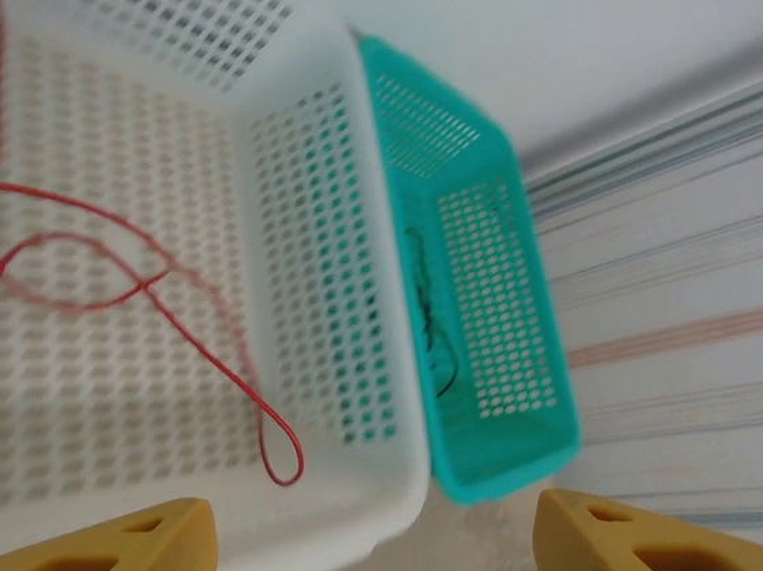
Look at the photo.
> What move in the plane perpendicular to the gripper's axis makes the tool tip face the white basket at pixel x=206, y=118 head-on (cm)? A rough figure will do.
12cm left and 4cm up, roughly.
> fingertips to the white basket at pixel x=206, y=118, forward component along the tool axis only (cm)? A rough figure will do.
The white basket at pixel x=206, y=118: 34cm.
